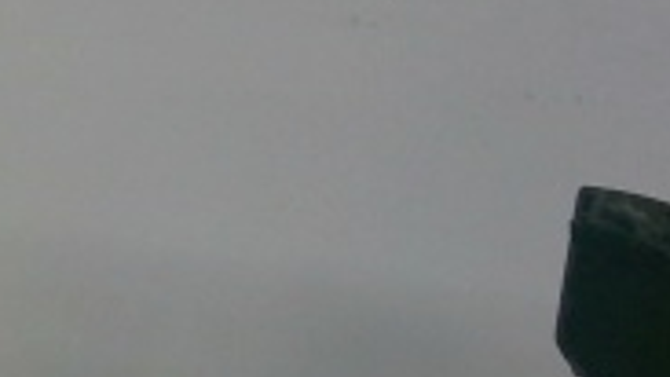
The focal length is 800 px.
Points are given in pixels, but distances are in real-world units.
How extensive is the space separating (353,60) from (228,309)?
83mm

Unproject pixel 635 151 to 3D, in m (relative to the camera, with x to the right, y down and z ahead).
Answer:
(0.070, -0.009, 0.207)

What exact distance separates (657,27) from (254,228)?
0.126m

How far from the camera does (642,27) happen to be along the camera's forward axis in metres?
0.234

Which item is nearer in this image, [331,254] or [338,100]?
[331,254]

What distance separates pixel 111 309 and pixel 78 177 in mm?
40

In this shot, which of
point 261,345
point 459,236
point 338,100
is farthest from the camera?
point 338,100

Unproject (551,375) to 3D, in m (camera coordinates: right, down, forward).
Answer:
(0.042, 0.037, 0.170)

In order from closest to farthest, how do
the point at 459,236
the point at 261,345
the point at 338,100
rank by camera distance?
the point at 261,345 → the point at 459,236 → the point at 338,100

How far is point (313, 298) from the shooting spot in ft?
0.580

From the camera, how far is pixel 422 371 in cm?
16.8

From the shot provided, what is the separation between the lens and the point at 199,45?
0.224 m

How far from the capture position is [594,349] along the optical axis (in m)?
0.100

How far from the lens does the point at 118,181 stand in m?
0.193

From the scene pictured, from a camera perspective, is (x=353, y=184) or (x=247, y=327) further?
(x=353, y=184)

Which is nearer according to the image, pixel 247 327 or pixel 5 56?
pixel 247 327

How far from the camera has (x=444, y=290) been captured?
18.0 cm

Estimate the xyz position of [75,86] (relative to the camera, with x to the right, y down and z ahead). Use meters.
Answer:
(-0.072, -0.029, 0.212)

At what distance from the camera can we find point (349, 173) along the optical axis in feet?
0.650

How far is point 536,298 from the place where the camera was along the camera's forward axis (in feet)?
0.591

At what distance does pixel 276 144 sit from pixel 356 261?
0.039 meters

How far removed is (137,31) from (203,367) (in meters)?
0.108

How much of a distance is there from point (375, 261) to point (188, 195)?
4.7 centimetres
